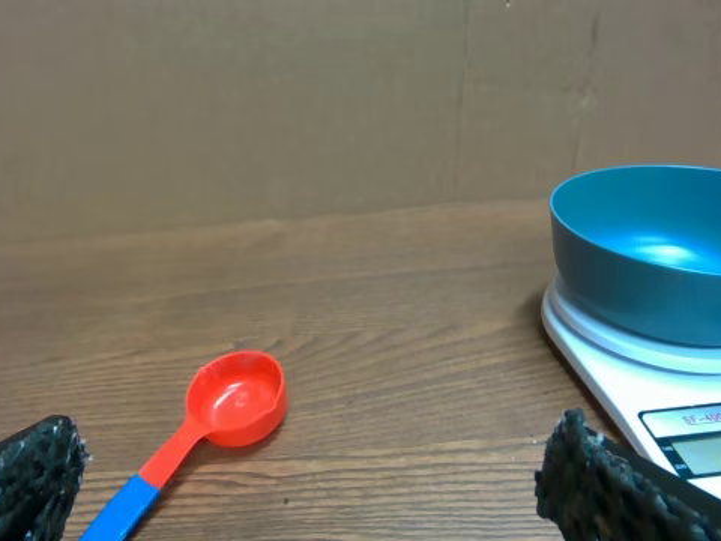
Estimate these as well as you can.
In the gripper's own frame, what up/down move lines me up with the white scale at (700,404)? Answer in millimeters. 116 mm down
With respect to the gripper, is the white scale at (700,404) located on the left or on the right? right
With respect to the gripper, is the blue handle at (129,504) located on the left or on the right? left
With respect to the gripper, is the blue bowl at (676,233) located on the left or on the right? right
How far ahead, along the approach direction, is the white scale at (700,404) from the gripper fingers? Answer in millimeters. 143 mm
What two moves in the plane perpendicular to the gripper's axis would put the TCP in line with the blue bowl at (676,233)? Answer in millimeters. 275 mm right and 66 mm down
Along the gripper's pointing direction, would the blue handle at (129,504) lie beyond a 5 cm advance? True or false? true
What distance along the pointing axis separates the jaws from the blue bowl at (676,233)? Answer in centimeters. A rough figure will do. 28 cm
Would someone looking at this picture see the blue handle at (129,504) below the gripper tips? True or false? true
